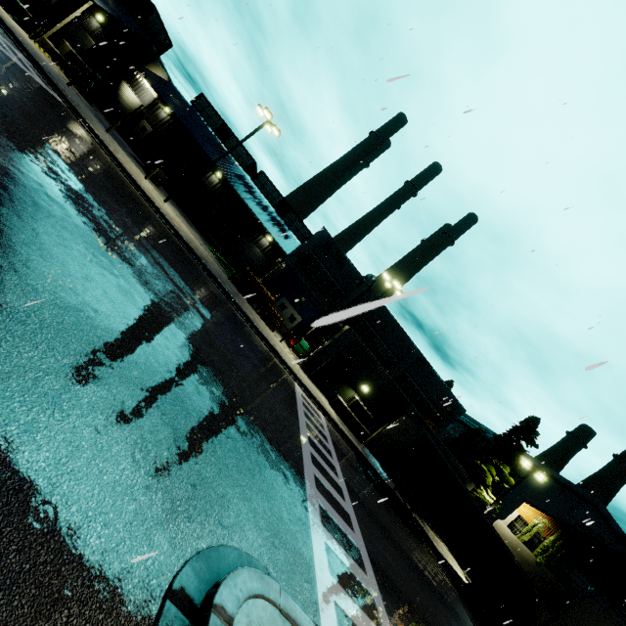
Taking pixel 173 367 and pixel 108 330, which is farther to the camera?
pixel 173 367

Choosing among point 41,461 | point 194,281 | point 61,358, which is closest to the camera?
point 41,461

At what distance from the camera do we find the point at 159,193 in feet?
84.9

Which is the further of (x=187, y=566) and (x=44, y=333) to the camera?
(x=44, y=333)

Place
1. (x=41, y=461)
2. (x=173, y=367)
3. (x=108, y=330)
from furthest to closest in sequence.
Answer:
1. (x=173, y=367)
2. (x=108, y=330)
3. (x=41, y=461)

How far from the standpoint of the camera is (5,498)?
2.56 meters

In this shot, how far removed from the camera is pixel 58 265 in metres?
5.62

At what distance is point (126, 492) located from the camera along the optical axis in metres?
3.58

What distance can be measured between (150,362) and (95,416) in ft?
6.99

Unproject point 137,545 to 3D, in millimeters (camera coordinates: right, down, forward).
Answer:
(-1827, 2418, 3258)

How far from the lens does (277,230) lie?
3506 centimetres

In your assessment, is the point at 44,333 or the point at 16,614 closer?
the point at 16,614

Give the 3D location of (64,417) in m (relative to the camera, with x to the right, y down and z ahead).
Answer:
(-2.83, 1.19, 3.56)

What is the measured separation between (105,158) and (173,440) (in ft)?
57.6

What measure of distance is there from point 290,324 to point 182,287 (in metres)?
20.5

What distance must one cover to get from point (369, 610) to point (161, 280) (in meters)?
10.3

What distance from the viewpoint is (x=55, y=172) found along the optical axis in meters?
8.73

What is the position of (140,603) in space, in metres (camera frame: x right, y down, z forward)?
(-1.60, 2.68, 2.89)

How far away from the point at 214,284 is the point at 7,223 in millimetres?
13351

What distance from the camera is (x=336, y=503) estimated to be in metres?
9.84

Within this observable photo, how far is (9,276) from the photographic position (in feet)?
14.4

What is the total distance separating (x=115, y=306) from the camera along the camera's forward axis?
21.0ft

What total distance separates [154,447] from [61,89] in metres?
23.2
